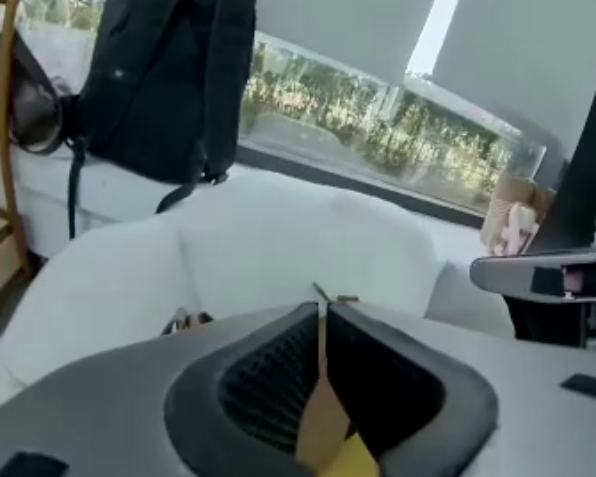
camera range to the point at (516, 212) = 66.6 cm
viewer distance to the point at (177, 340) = 8.0 cm
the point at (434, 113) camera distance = 94.7 cm
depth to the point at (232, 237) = 37.2 cm
